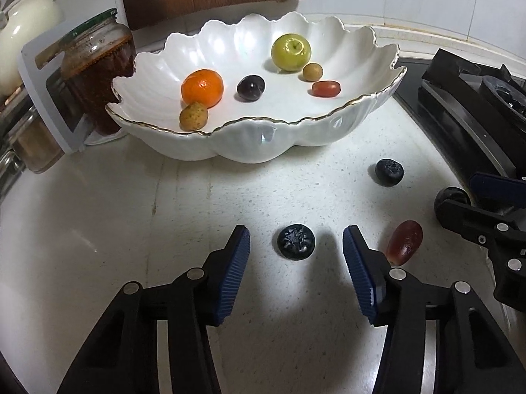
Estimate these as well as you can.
The blueberry: how wide (millimetres)? Tell me briefly.

Around 22 millimeters across.

Would you say the scalloped white bowl or the dark grape at 250,87 is farther from the camera? Tell me briefly.

the dark grape

I need to know which of the blueberry and the cherry tomato is farther from the camera. Answer in a sentence.

The farther one is the cherry tomato.

farther from camera: the red grape at 404,242 or the green apple? Tell me briefly.

The green apple.

For the log: distance between the cherry tomato at 325,88 and the green apple at 291,52 (millimetres)? Tell me briefly.

Roughly 66 millimeters.

